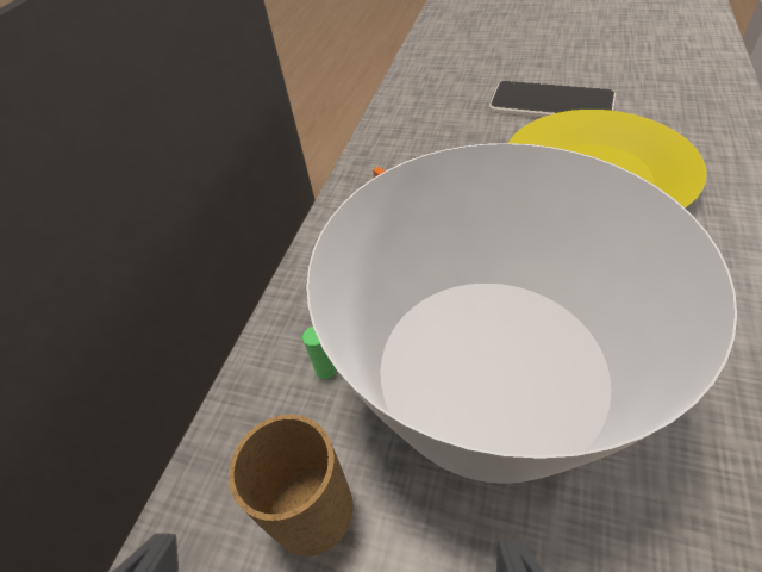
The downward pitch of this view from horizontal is 49°.
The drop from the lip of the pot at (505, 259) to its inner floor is 12.7 cm.
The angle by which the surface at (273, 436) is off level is 90°.
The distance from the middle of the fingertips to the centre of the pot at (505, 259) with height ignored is 20.2 cm.
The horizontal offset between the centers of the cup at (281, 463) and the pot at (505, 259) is 17.4 cm.
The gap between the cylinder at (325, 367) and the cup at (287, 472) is 7.4 cm.
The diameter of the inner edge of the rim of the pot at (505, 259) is 24.6 cm.
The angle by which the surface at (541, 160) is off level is 79°.
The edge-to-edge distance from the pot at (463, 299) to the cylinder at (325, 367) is 2.5 cm.
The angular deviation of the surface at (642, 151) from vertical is 69°.
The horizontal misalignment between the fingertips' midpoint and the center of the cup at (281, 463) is 10.8 cm.
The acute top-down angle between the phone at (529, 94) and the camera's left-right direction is 20°.
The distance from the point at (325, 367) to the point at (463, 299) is 13.9 cm.
